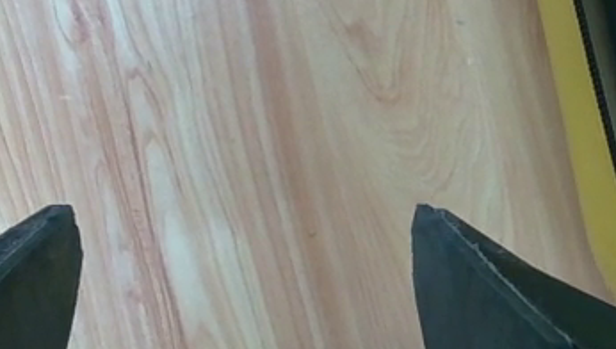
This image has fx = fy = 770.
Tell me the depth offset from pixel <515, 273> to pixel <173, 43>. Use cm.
17.4 centimetres
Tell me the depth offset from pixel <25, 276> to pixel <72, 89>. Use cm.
17.0 centimetres
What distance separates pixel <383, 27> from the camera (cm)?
28.8 centimetres
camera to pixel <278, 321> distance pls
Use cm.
29.4 centimetres
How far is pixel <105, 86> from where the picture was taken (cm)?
28.4 centimetres
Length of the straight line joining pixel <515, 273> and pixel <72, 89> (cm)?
21.5 centimetres
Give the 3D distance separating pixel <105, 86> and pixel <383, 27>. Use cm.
10.7 centimetres
